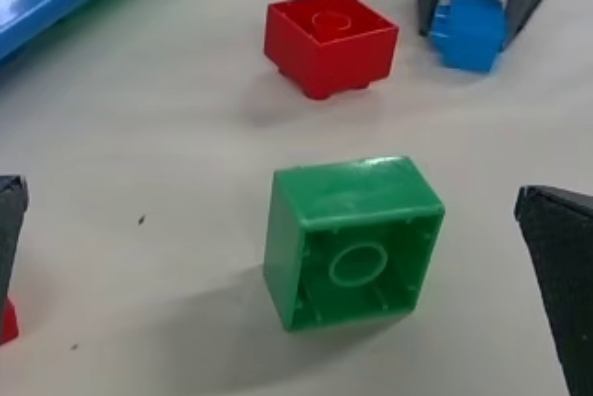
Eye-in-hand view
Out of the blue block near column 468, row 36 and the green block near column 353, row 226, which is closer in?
The green block.
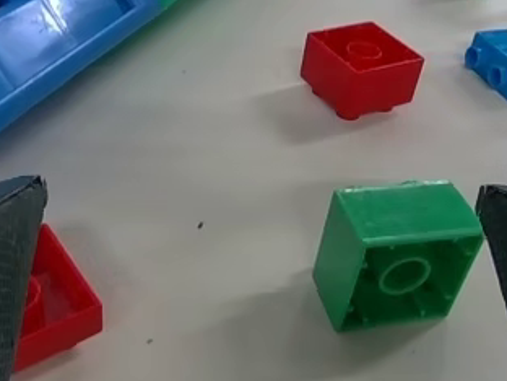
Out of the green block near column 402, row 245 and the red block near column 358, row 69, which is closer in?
The green block.
